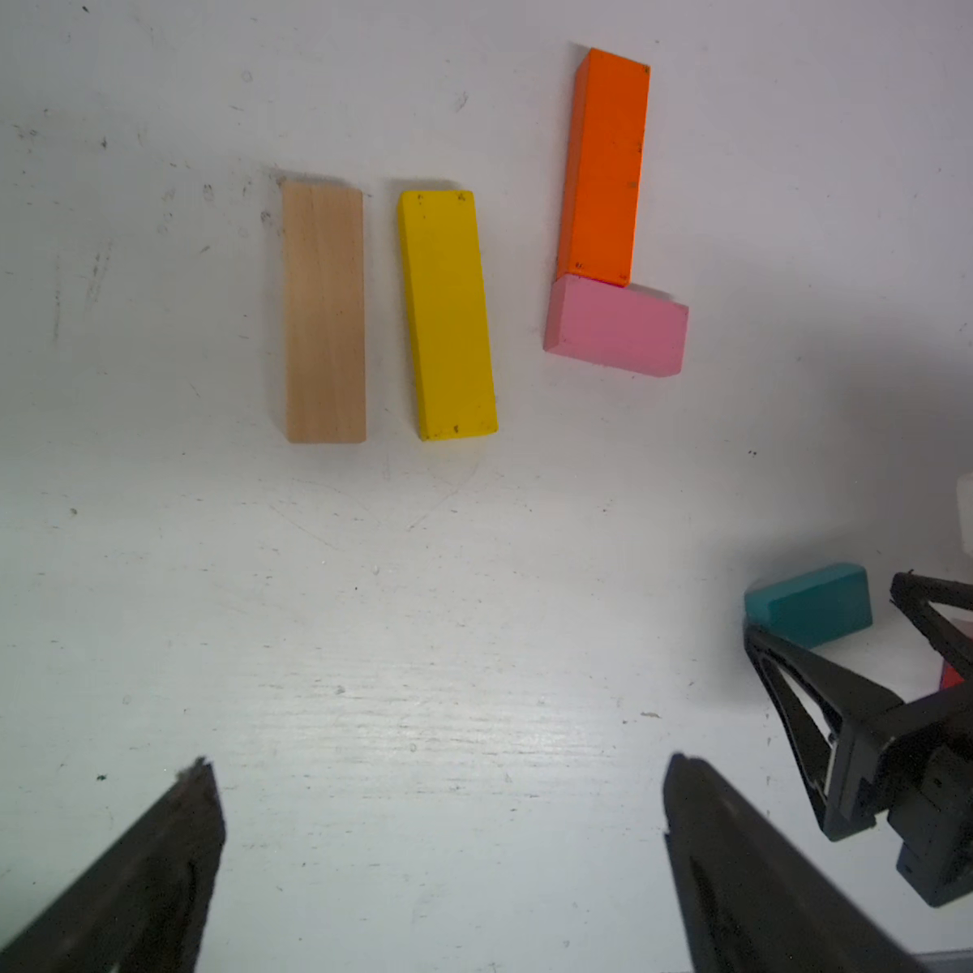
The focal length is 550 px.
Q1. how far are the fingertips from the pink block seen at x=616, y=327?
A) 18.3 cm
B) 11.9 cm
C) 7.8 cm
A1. A) 18.3 cm

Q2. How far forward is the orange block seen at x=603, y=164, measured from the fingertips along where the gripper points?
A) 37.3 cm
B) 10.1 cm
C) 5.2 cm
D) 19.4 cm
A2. D) 19.4 cm

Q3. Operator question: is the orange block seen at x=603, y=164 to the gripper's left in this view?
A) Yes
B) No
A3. B) No

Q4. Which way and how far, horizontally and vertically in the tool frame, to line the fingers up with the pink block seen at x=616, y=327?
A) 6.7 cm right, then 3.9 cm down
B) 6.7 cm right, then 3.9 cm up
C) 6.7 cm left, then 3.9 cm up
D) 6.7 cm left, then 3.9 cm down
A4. B) 6.7 cm right, then 3.9 cm up

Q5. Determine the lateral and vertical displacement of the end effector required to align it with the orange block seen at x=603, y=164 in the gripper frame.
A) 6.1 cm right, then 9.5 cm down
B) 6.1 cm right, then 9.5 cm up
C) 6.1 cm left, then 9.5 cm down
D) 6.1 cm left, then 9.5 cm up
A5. B) 6.1 cm right, then 9.5 cm up

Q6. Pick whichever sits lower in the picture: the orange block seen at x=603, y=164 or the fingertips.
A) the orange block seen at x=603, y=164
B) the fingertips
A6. B) the fingertips

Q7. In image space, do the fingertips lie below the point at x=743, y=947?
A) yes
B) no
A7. B) no

